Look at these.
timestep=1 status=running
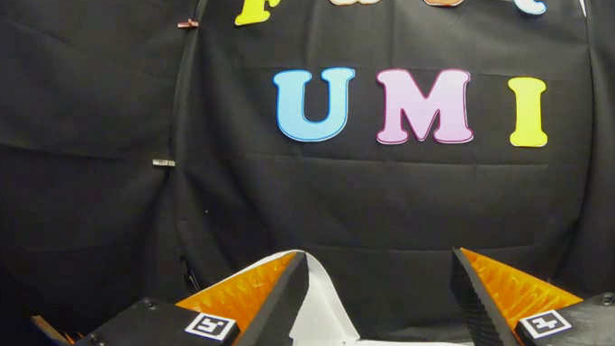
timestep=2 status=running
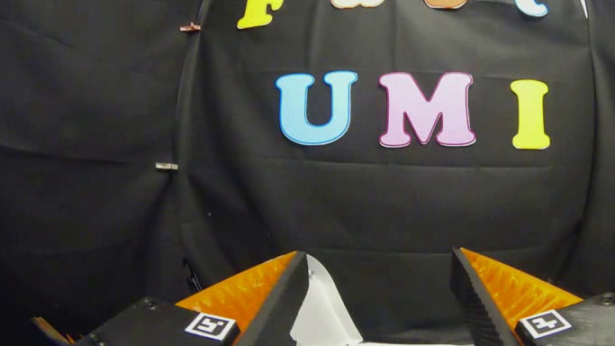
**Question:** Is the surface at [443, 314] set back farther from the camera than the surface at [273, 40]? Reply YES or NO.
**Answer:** NO

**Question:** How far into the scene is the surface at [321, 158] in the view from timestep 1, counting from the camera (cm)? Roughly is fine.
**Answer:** The depth is 103 cm.

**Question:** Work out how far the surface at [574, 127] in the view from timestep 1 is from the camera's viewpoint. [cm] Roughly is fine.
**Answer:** The surface at [574, 127] in the view from timestep 1 sits about 76 cm away.

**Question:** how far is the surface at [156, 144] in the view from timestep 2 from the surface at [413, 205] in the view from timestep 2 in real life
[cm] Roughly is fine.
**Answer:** approx 104 cm

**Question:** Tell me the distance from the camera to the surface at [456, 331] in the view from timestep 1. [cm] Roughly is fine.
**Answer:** The surface at [456, 331] in the view from timestep 1 sits about 91 cm away.

